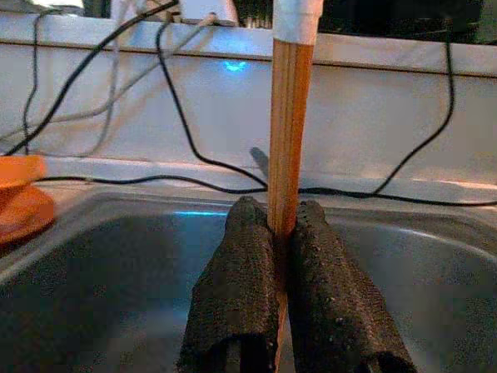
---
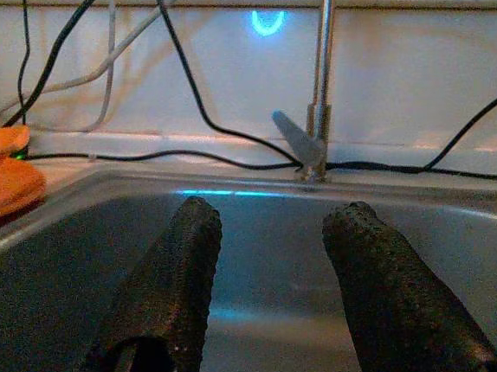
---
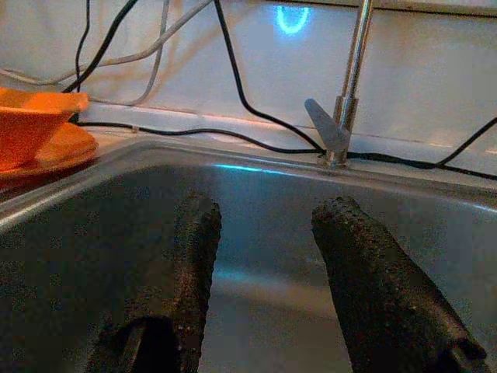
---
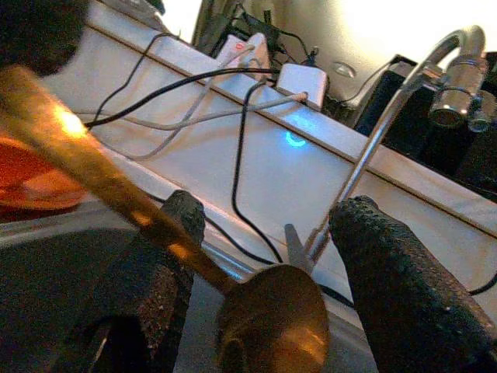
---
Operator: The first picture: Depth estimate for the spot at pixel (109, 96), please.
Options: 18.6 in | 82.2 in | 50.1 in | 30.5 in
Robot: 18.6 in
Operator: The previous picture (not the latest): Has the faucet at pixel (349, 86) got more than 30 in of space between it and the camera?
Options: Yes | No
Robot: No
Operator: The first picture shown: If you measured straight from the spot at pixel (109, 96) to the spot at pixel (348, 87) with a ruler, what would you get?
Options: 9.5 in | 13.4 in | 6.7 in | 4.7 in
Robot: 13.4 in
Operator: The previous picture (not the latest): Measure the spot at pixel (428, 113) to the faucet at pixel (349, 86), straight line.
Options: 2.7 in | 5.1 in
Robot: 5.1 in
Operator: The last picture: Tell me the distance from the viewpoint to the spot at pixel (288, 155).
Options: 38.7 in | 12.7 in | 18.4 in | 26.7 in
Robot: 18.4 in
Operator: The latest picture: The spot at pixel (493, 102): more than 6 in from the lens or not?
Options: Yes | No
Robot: Yes
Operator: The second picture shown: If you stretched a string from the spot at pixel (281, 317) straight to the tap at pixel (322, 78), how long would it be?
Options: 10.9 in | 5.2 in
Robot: 10.9 in
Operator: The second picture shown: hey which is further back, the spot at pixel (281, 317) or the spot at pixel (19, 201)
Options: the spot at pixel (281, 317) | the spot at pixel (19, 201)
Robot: the spot at pixel (281, 317)
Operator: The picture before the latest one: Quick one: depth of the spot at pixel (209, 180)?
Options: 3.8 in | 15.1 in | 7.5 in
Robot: 15.1 in
